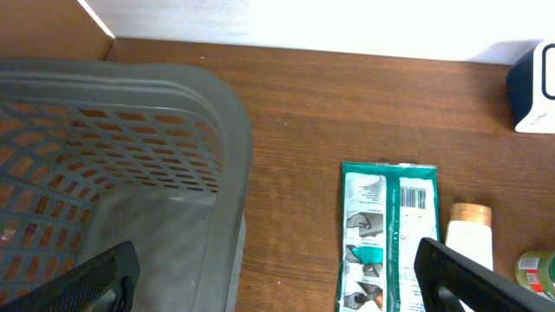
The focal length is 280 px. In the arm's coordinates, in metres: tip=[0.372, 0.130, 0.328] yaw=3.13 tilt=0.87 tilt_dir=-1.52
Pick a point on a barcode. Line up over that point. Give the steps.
Barcode: at (413, 194)
Spot straight below the gripper: (293, 273)
Error right in the picture ≈ 0.180 m
Error up in the picture ≈ 0.110 m
Picture right, in the arm's axes = (cos(yaw), sin(yaw)) = (cos(3.13), sin(3.13)) = (-1.000, 0.012)
Picture up, in the arm's axes = (-sin(yaw), cos(yaw)) = (-0.012, -1.000)
Move = error right · picture right + error up · picture up = 0.180 · (-1.000, 0.012) + 0.110 · (-0.012, -1.000) = (-0.181, -0.108) m
Goal = tip + move = (0.372, 0.130) + (-0.181, -0.108) = (0.191, 0.022) m
Length of the move = √((-0.181)² + (-0.108)²) = 0.211 m
Lined up already (within 0.02 m)? 0.211 ≥ 0.02, so no
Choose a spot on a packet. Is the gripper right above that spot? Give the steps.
Packet: at (390, 191)
Spot straight below the gripper: (293, 273)
Error right in the picture ≈ 0.148 m
Error up in the picture ≈ 0.116 m
Picture right, in the arm's axes = (cos(yaw), sin(yaw)) = (cos(3.13), sin(3.13)) = (-1.000, 0.012)
Picture up, in the arm's axes = (-sin(yaw), cos(yaw)) = (-0.012, -1.000)
Move = error right · picture right + error up · picture up = 0.148 · (-1.000, 0.012) + 0.116 · (-0.012, -1.000) = (-0.149, -0.114) m
Goal = tip + move = (0.372, 0.130) + (-0.149, -0.114) = (0.223, 0.016) m
Length of the move = √((-0.149)² + (-0.114)²) = 0.188 m
Lined up (within 0.02 m)? 0.188 ≥ 0.02, so no
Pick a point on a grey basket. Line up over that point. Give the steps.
Grey basket: at (126, 144)
Spot straight below the gripper: (293, 273)
Error right in the picture ≈ -0.172 m
Error up in the picture ≈ 0.120 m
Picture right, in the arm's axes = (cos(yaw), sin(yaw)) = (cos(3.13), sin(3.13)) = (-1.000, 0.012)
Picture up, in the arm's axes = (-sin(yaw), cos(yaw)) = (-0.012, -1.000)
Move = error right · picture right + error up · picture up = -0.172 · (-1.000, 0.012) + 0.120 · (-0.012, -1.000) = (0.171, -0.122) m
Goal = tip + move = (0.372, 0.130) + (0.171, -0.122) = (0.543, 0.008) m
Length of the move = √(0.171² + (-0.122)²) = 0.210 m
Lined up already (within 0.02 m)? 0.210 ≥ 0.02, so no
